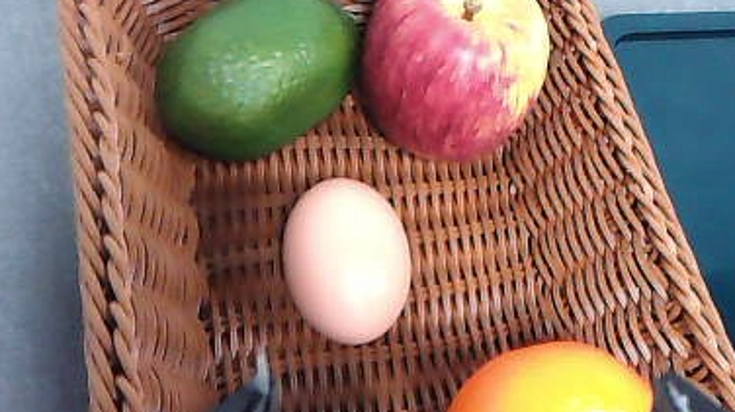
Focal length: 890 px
> How far from the camera would you say the wicker basket is? No need to be exact.
261 mm
> Find the true width of the egg. No need to be exact.
43 mm
> how far is the egg at (346,262) from the wicker basket at (116,231) in real life
No need to be exact.
72 mm
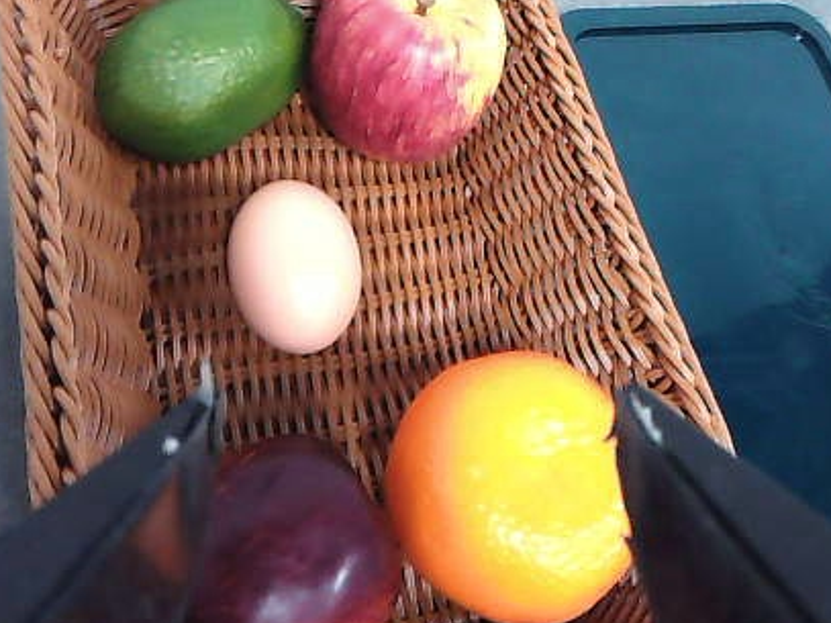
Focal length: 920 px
> How far from the camera would you say the pale egg is? No need to be exact.
296 mm
> Find the true width of the pale egg. No need to be exact.
43 mm
> how far is the wicker basket at (74,317) from the pale egg at (295,266) in real life
No need to be exact.
69 mm
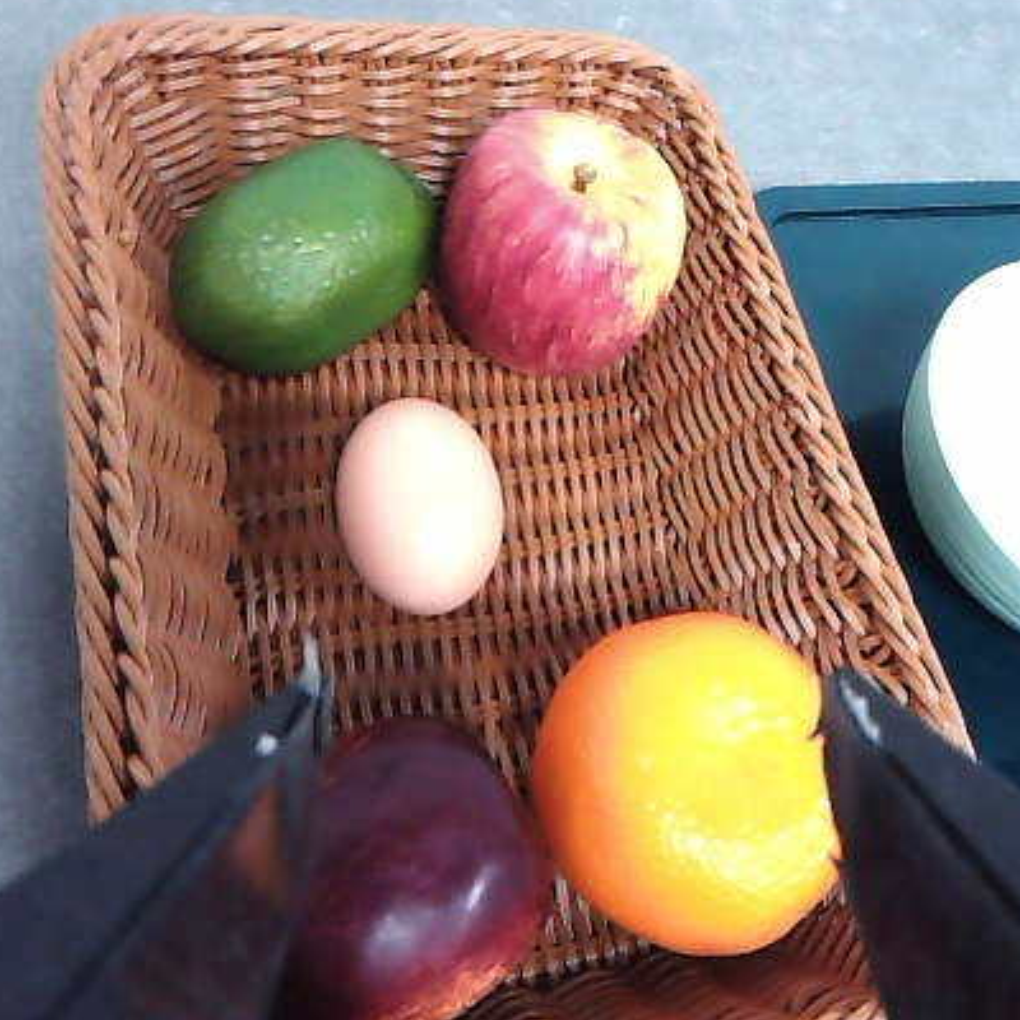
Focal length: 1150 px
> How far from the camera would you say the green fruit at (304,253) is? No need to be exact.
306 mm
> Find the true width of the green fruit at (304,253). No need to be exact.
53 mm
> how far is the green fruit at (304,253) from the egg at (419,503) in real life
No need to be exact.
73 mm
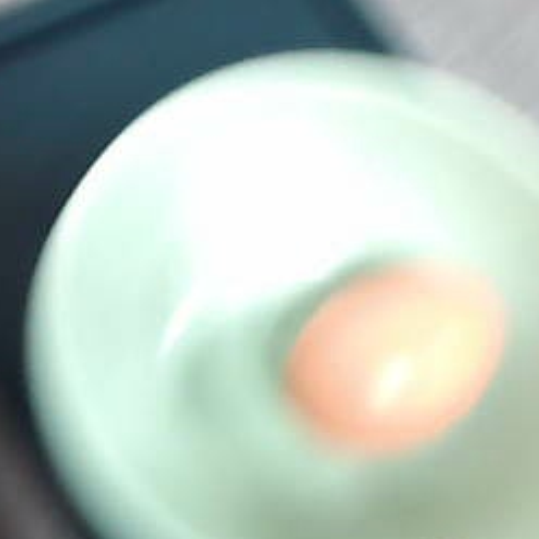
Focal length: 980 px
> How far from the camera would you say the egg is? No need to be exact.
263 mm
